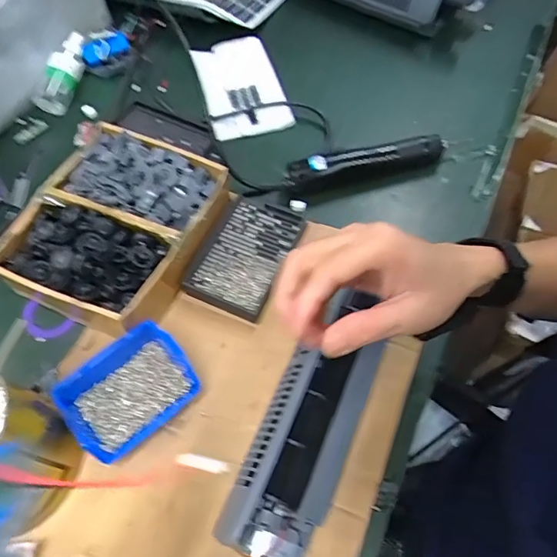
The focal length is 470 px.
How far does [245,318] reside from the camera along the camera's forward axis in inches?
19.43

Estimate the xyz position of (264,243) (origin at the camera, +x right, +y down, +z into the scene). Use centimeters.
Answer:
(-1.6, -4.0, 53.0)

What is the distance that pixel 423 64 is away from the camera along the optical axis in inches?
34.21

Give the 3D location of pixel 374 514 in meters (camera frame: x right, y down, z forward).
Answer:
(0.083, 0.203, 0.403)

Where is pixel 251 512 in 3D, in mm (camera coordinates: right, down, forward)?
(-19, 170, 339)

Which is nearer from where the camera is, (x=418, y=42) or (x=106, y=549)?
(x=106, y=549)

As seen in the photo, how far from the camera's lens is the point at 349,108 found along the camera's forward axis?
100.7 centimetres

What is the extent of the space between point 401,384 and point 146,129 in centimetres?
47.8

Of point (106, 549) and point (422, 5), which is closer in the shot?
point (106, 549)

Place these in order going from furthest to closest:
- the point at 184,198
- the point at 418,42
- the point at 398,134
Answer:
the point at 398,134 → the point at 418,42 → the point at 184,198

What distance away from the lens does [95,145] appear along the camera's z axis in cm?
52.2

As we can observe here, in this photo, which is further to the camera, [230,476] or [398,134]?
[398,134]

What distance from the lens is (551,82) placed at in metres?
1.116

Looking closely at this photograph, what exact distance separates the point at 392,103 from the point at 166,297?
27.88 inches

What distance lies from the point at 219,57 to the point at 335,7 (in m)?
0.262

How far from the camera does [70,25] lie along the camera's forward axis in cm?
68.0

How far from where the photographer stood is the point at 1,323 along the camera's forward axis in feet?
1.663

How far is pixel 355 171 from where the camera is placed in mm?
582

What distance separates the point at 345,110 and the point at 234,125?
450mm

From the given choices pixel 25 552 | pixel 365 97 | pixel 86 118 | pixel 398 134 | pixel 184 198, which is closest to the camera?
pixel 25 552

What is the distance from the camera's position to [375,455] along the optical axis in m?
0.413

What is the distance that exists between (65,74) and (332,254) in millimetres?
561

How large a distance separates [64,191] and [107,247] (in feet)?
0.315
